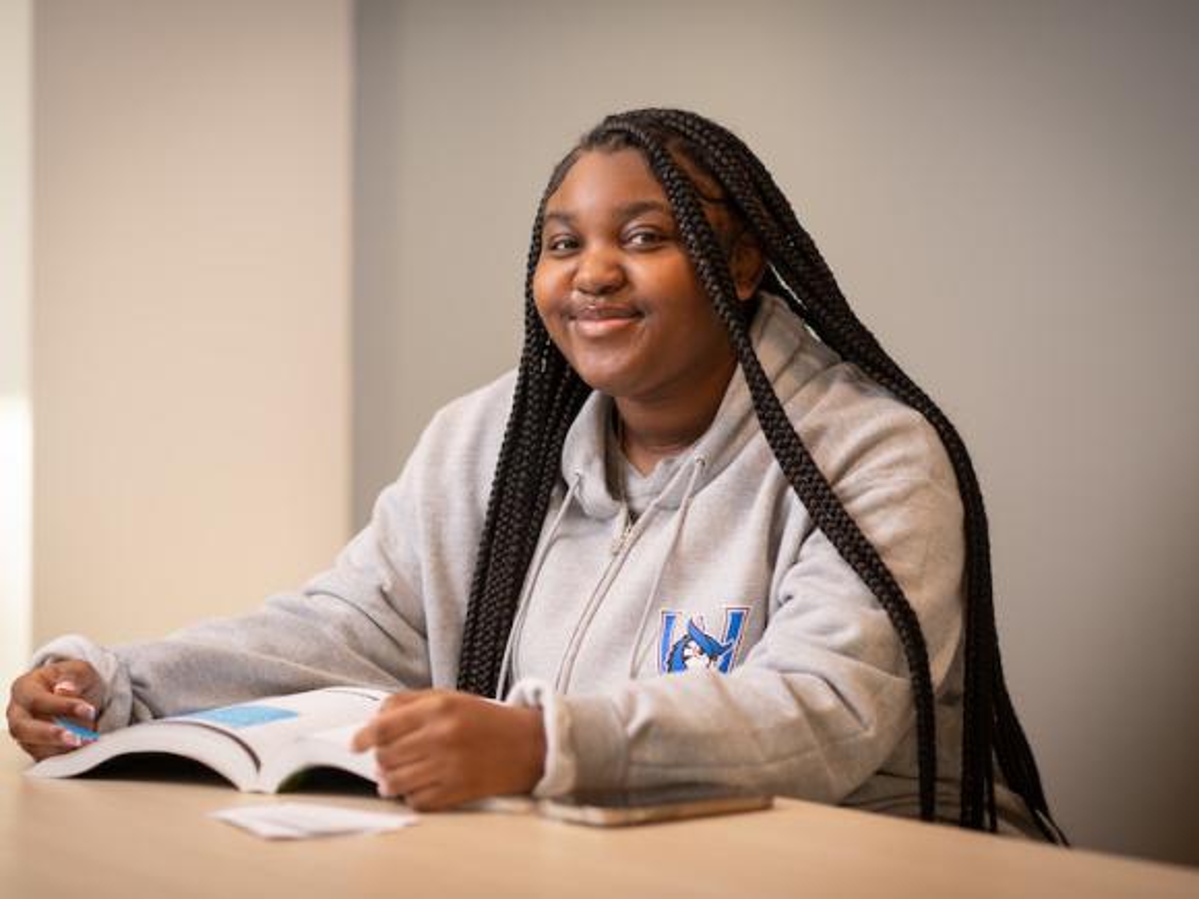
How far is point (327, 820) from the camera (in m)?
1.351
